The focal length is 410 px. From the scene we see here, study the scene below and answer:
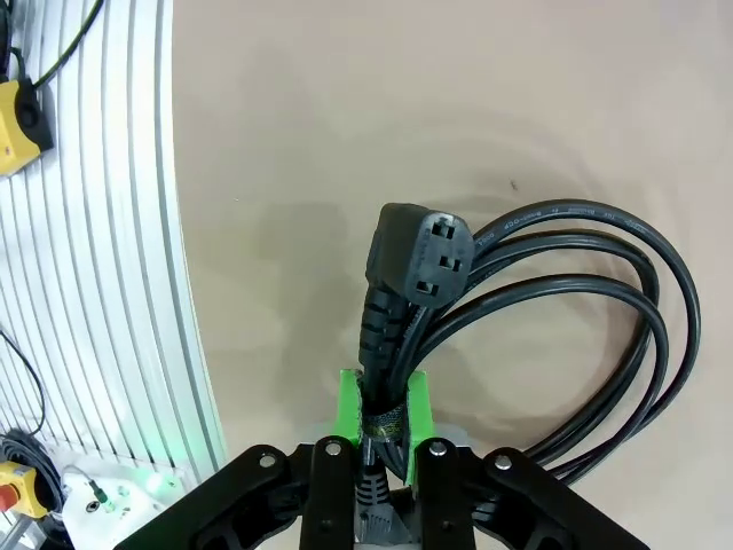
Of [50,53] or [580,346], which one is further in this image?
[50,53]

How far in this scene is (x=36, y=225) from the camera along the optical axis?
0.329 meters

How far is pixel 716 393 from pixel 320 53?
0.948 ft

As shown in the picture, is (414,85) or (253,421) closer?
(414,85)

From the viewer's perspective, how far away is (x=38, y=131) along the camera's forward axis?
278mm

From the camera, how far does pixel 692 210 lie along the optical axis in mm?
153

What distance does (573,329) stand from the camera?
0.176m

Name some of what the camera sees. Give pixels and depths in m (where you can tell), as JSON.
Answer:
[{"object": "table", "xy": [344, 115], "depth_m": 0.152}, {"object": "coiled black cable", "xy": [573, 283]}]

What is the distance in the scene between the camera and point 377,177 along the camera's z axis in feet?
0.523

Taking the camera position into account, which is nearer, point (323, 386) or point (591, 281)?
point (591, 281)

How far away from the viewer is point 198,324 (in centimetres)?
18.6

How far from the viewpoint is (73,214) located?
12.75 inches

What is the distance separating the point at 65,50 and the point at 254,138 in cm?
30.5

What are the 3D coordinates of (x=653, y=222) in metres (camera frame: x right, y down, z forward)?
(0.131, -0.028, 0.157)

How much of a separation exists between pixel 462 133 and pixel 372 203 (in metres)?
0.045

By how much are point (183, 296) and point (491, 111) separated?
0.979ft

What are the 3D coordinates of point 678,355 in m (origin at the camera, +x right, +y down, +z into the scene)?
(0.170, 0.039, 0.178)

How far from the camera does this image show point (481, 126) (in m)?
0.150
